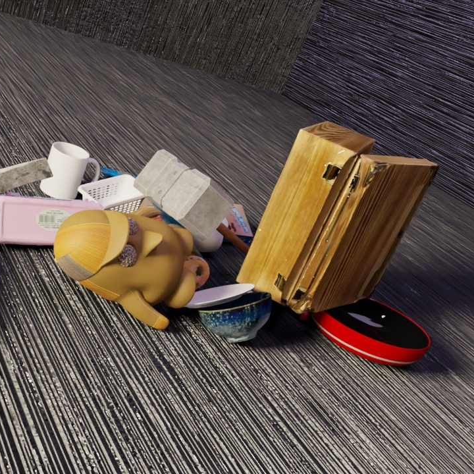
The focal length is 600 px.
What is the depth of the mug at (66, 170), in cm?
118.7
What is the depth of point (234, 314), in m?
0.90
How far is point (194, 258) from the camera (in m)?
1.05
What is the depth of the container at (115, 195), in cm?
116.8
